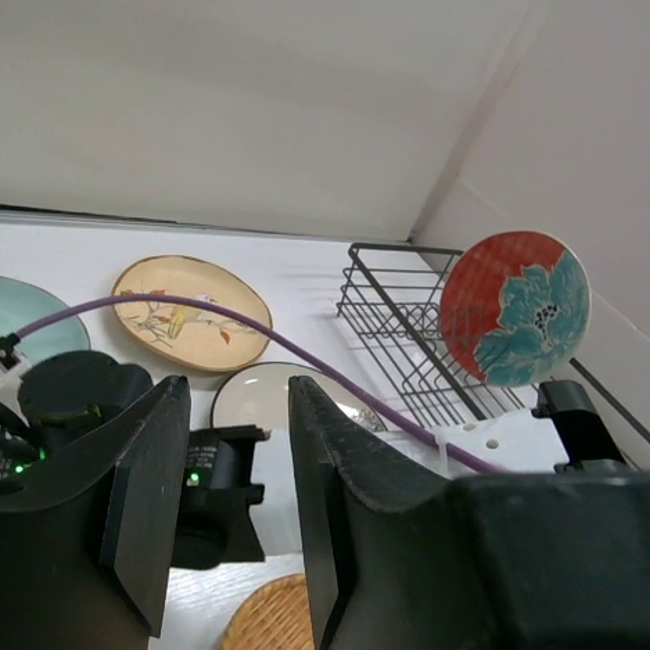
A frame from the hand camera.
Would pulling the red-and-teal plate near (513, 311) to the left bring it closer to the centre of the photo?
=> yes
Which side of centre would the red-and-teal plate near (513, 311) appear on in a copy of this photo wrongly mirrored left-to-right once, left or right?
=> left
